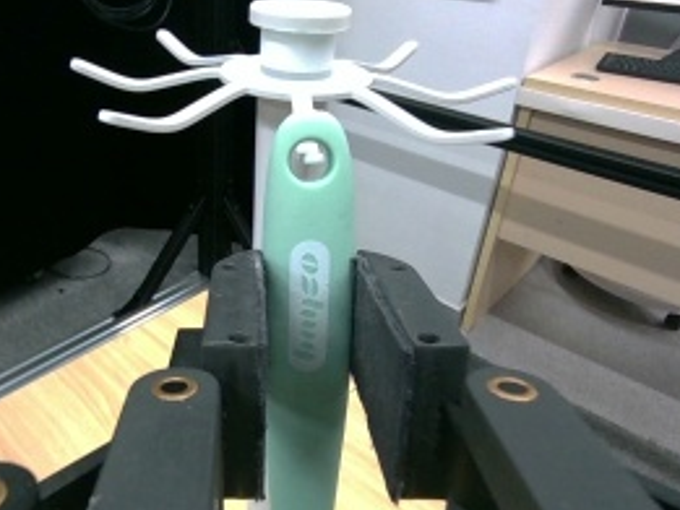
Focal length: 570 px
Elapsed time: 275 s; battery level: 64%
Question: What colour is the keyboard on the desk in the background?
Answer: The keyboard is black.

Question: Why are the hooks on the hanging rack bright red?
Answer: The hooks on the rack aren't red; they are white.

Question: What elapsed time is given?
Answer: 275 s

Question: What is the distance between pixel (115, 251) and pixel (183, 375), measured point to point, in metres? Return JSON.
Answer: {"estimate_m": 2.05}

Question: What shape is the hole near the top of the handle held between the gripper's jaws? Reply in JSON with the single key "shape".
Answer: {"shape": "round"}

